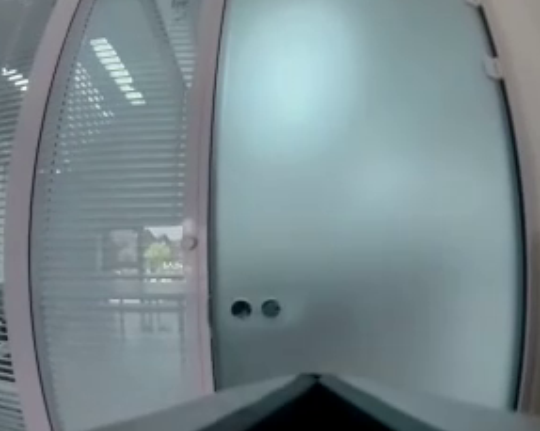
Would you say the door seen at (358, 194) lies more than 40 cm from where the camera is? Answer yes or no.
yes
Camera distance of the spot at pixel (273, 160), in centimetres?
60.7 cm
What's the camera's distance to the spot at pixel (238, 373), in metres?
0.535 m
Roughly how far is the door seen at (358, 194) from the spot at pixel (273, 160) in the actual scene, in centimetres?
20.2 cm
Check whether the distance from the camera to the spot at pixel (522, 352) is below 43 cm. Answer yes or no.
no
